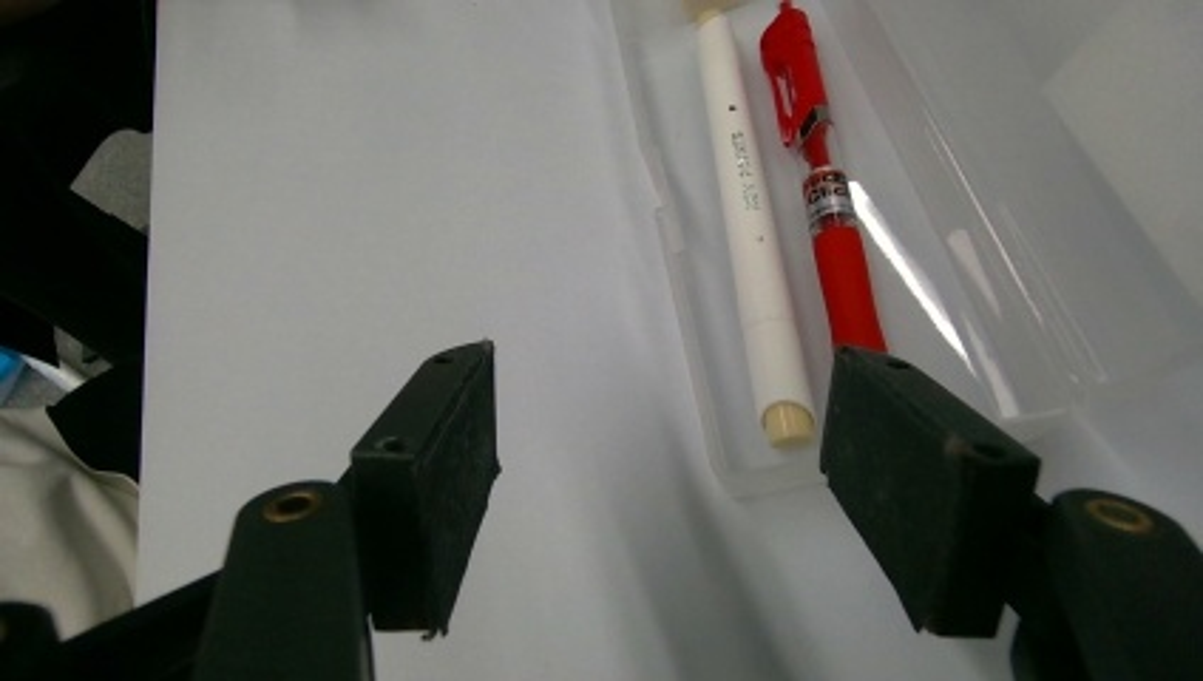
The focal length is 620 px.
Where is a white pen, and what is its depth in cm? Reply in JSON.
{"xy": [784, 398], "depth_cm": 13.6}
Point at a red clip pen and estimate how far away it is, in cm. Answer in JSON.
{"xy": [787, 43], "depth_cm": 18.6}
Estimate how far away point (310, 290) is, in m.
0.209
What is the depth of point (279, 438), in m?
0.184
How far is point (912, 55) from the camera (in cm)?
18.6
